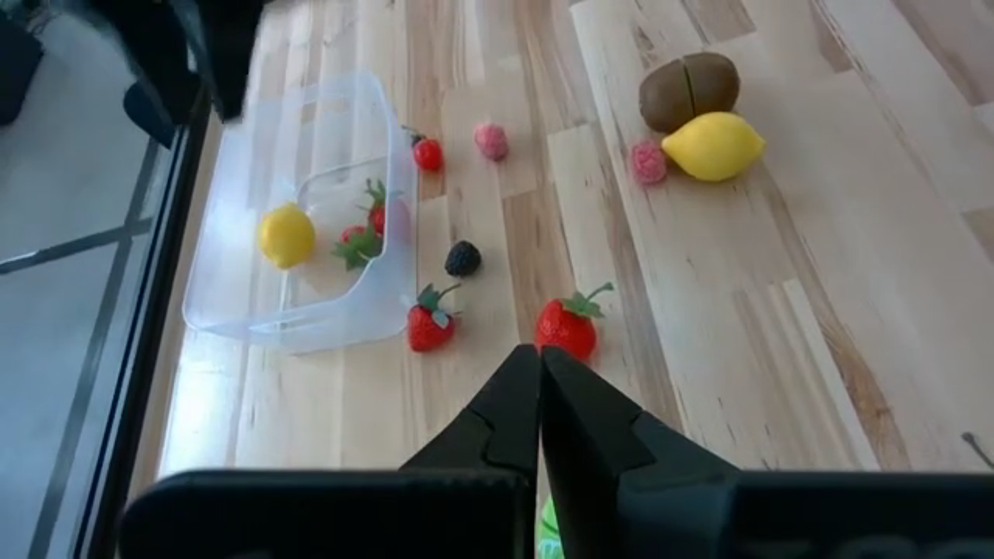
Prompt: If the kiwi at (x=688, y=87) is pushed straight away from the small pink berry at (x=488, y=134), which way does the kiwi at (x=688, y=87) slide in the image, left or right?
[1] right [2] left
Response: 1

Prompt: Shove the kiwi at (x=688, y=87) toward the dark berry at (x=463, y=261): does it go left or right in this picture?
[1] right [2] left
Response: 2

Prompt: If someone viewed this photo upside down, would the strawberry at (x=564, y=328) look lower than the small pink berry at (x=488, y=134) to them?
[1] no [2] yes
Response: 1

